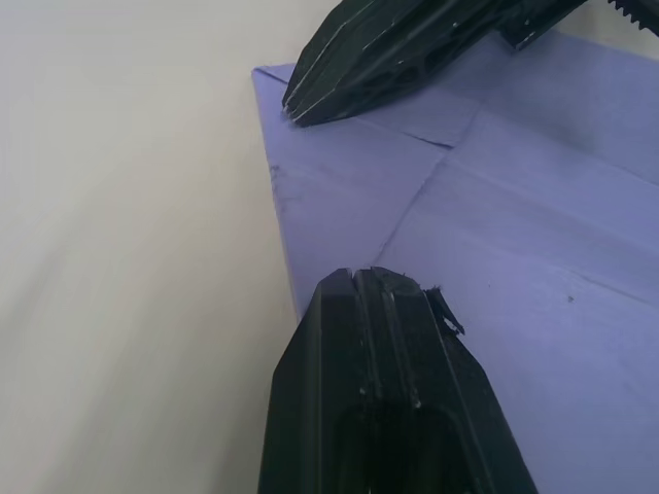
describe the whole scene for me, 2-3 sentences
A creased, purple-blue sheet lies on a plain off-white surface. Two black gripper fingers reach into view, one from the bottom and one from the top right. The left side of the surface is empty.
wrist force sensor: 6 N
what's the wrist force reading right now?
6 N
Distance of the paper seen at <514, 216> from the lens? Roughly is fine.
11 centimeters
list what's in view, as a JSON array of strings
["black gripper fingers", "creased purple-blue sheet", "off-white surface"]
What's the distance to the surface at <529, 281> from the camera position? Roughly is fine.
10 centimeters
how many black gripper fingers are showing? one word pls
Two
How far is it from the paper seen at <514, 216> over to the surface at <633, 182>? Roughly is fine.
4 centimeters
